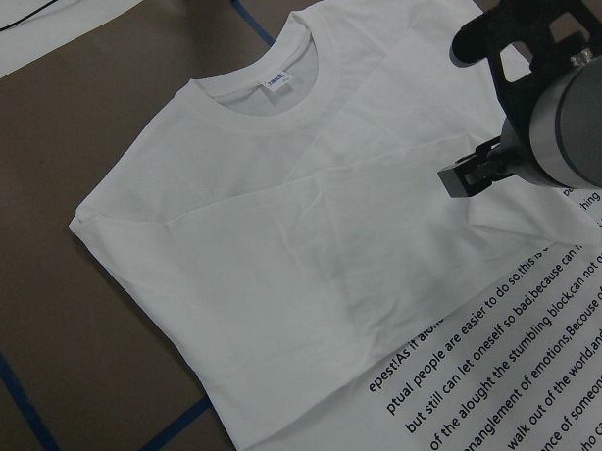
> Determine whether the collar seen at (254,122) is positioned at a distance of less than 100 cm from the camera. Yes or no?
Yes
> How far off is pixel (89,325) from the collar seen at (254,122)?
25.4 cm
> Give an estimate of the distance between pixel (529,174) and pixel (154,261).
31.6 cm
> Can you tell how far pixel (89,325) is from the camera?
39.7 cm
